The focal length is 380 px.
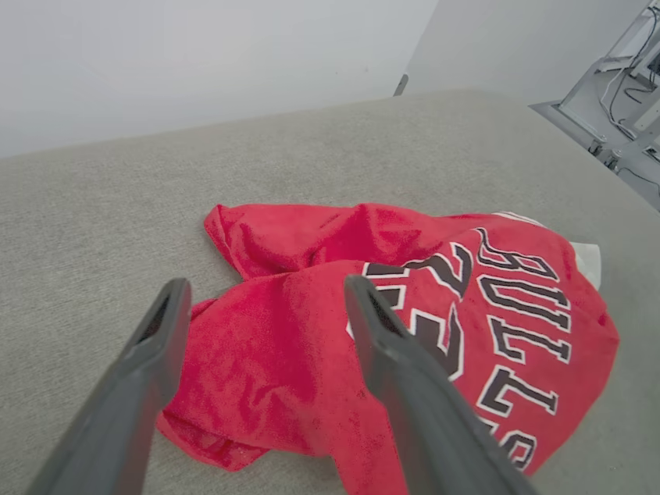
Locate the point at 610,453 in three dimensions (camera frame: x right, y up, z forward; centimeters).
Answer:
(21.3, -15.8, 32.6)

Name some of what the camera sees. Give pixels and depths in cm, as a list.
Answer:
- garment (272, 350): 23.3 cm

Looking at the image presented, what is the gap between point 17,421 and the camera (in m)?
0.194

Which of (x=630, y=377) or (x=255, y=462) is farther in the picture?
(x=630, y=377)

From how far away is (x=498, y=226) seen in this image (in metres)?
0.310

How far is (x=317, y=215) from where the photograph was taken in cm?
30.5

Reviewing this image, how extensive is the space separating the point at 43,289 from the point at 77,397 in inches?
3.28

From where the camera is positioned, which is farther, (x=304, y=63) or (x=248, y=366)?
(x=304, y=63)

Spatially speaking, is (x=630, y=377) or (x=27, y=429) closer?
(x=27, y=429)

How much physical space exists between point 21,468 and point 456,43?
0.991m

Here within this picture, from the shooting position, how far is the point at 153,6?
0.388 m

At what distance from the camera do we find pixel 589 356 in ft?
0.898

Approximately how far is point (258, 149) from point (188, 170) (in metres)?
0.081

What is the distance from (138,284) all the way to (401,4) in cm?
59.8

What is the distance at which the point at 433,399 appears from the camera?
0.231ft

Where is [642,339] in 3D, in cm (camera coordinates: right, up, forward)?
(29.4, -8.7, 40.7)

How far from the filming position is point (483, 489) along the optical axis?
5.8 cm

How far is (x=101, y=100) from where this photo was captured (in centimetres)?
43.4
